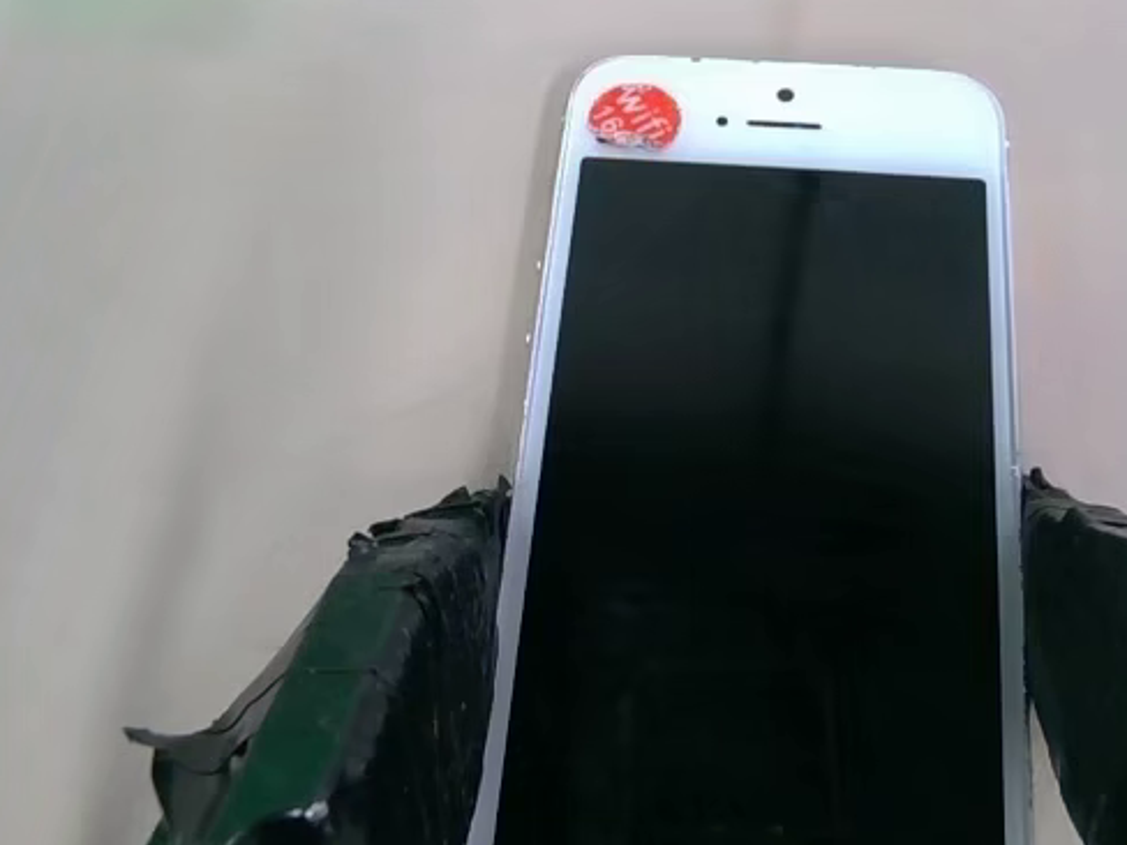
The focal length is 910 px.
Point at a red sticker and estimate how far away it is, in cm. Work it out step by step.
Position in the image: (629, 111)
Edge pixels: (590, 109), (679, 121)
Span in the image = sqrt((679 - 590)**2 + (121 - 109)**2) = 90 px
Physical span ~ 1.2 cm
Depth = focal length * physical span / span in the image = 910 * 1.2 / 90 = 12.1 cm
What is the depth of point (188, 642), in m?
0.10
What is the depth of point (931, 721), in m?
0.09
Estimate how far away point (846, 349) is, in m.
0.10
